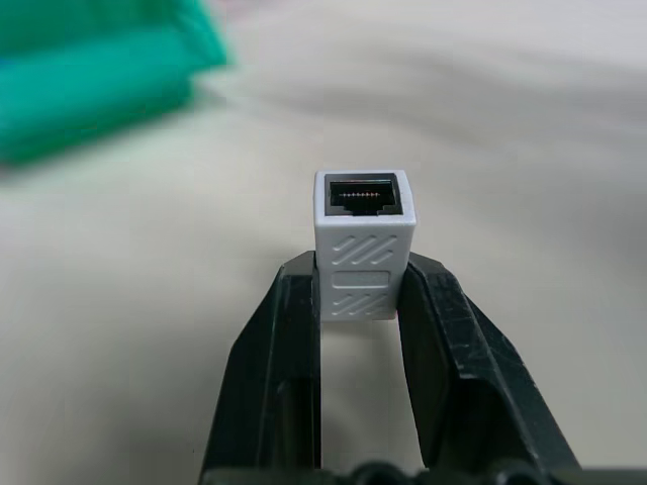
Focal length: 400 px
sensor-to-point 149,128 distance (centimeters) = 19.3
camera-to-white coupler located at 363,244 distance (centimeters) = 8.3
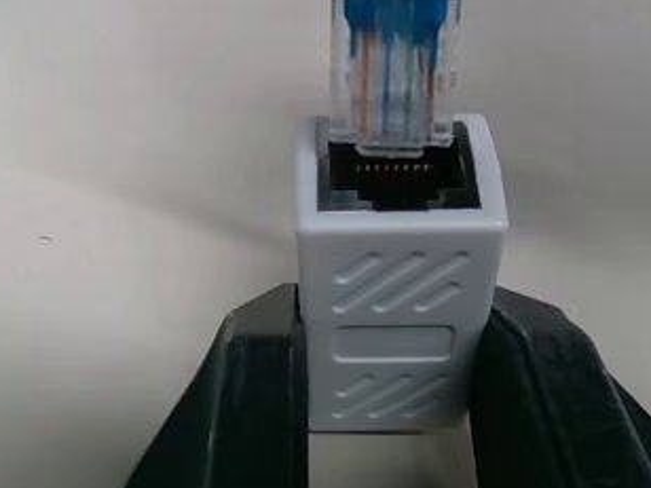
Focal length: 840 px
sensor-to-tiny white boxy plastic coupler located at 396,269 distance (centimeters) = 8.3
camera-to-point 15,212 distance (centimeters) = 12.9
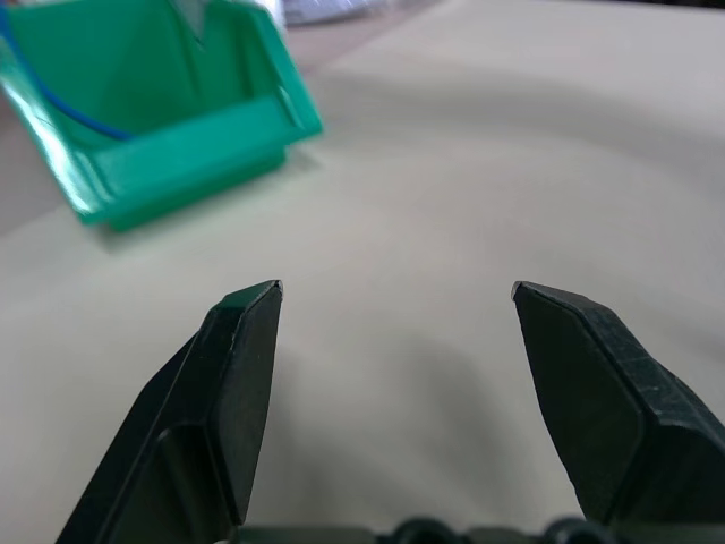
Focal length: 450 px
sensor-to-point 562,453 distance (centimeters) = 8.1
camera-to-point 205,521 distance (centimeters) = 6.5
